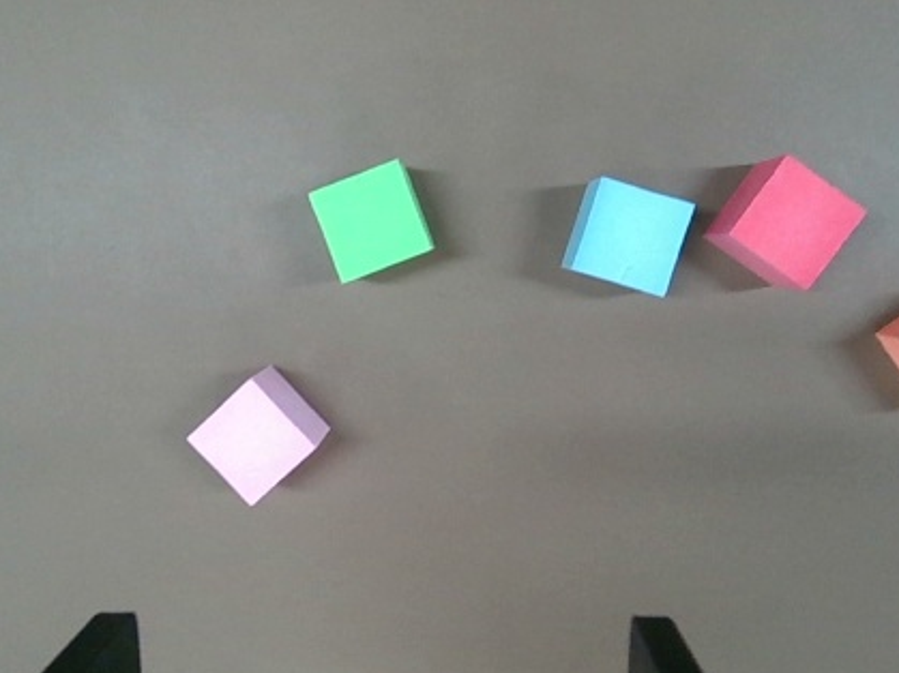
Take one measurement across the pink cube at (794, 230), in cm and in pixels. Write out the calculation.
Physical span: about 7.0 cm
Opposite edges: (738, 189), (830, 256)
Span in pixels = sqrt((830 - 738)^2 + (256 - 189)^2) = 114 px
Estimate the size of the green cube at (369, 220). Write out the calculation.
Physical span: about 6.3 cm
Opposite edges: (324, 238), (418, 203)
Span in pixels = sqrt((418 - 324)^2 + (238 - 203)^2) = 100 px
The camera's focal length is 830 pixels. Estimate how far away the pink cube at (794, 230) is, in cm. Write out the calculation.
Depth = focal length * physical span / span in pixels = 830 * 7.0 / 114 = 51.0 cm
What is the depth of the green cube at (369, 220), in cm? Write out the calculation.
Depth = focal length * physical span / span in pixels = 830 * 6.3 / 100 = 52.3 cm
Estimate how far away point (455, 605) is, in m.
0.607
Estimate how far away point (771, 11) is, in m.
0.549
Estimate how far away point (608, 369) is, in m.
0.582
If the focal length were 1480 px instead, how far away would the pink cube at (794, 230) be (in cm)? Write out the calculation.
Depth = focal length * physical span / span in pixels = 1480 * 7.0 / 114 = 90.9 cm
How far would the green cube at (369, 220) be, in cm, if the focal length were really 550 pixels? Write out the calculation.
Depth = focal length * physical span / span in pixels = 550 * 6.3 / 100 = 34.6 cm
